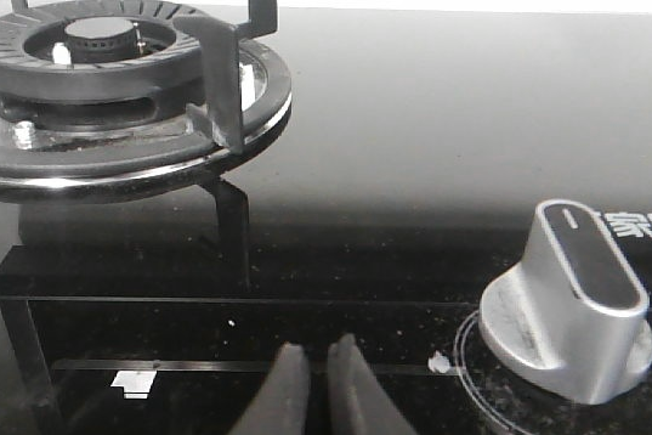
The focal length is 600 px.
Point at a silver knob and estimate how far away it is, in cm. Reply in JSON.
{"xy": [568, 304], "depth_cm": 14.1}
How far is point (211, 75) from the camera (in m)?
0.233
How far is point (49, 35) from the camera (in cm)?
31.7
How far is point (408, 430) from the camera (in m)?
0.078
